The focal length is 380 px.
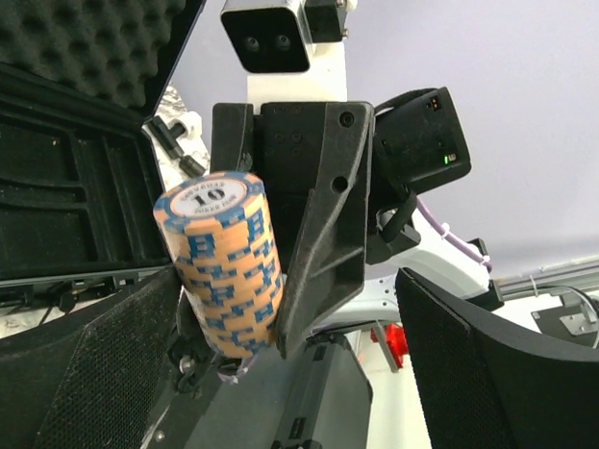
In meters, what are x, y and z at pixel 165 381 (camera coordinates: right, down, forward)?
(-0.184, 0.216, 0.517)

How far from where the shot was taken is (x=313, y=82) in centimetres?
21.2

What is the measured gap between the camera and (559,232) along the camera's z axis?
2.378 feet

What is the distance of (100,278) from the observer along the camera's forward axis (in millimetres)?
404

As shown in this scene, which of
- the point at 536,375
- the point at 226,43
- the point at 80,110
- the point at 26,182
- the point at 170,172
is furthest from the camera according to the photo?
the point at 226,43

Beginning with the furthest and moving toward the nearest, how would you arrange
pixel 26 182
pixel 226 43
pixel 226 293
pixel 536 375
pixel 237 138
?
pixel 226 43 > pixel 26 182 > pixel 237 138 > pixel 226 293 > pixel 536 375

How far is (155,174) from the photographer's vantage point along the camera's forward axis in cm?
54.6

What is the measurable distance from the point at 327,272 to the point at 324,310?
1.8 cm

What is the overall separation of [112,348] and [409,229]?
0.294 m

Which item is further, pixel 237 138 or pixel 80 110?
pixel 80 110

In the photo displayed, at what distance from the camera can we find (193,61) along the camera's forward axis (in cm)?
73.5

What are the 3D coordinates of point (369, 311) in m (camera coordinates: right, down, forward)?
(0.098, 0.122, 0.524)

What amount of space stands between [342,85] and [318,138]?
1.62 inches

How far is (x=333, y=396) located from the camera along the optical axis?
2.465 ft

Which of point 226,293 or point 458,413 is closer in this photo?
point 458,413

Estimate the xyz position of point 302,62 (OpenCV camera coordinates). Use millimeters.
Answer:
(2, -89, 205)

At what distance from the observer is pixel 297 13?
18.3 cm

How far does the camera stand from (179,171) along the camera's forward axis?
26.59 inches

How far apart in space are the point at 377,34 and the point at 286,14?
523 mm

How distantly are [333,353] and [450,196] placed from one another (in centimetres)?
41.3

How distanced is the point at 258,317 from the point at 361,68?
61.6cm

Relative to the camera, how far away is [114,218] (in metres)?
0.487

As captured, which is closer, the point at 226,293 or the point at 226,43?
the point at 226,293
